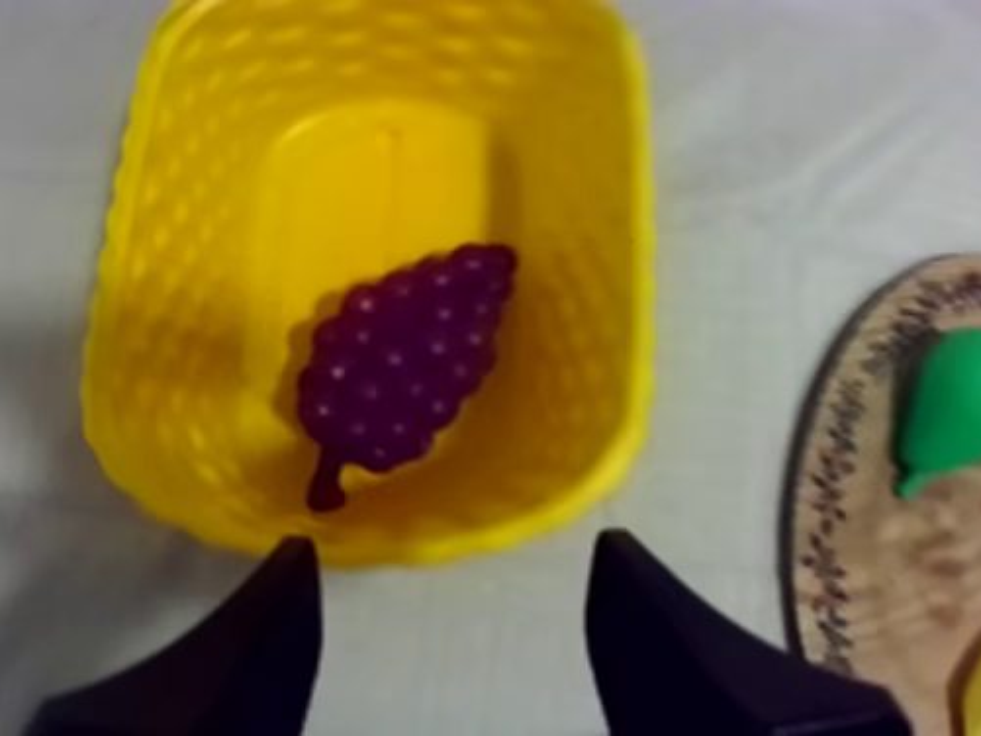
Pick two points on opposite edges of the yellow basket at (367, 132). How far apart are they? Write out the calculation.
True size ≈ 18.5 cm
Opposite edges: (98, 282), (649, 282)
Apparent size = 649 - 98 = 551 px
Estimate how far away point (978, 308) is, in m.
0.36
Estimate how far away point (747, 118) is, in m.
0.38
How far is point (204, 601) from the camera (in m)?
0.32
